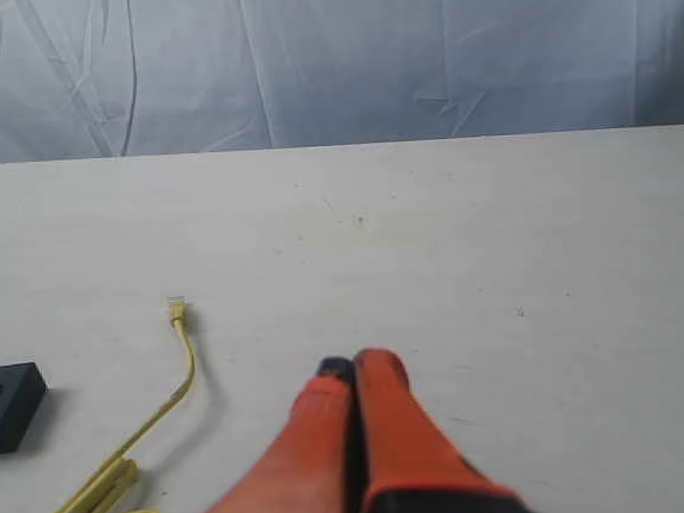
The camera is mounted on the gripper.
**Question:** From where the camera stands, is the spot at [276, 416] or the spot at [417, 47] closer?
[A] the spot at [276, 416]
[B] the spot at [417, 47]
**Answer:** A

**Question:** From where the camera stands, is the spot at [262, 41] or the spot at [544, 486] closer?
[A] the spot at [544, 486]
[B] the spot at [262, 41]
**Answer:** A

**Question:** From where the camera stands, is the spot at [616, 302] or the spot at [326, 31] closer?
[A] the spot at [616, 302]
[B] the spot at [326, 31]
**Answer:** A

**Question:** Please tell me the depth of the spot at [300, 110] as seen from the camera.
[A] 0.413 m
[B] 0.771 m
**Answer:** B

